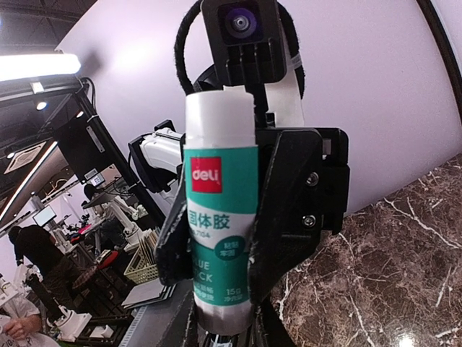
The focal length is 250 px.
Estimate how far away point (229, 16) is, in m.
0.103
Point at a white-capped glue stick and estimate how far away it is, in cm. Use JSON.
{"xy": [220, 148], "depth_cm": 6.9}
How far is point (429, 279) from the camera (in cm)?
30.5
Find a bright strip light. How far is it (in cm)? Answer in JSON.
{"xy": [24, 65], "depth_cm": 43.1}
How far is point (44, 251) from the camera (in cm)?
218.4
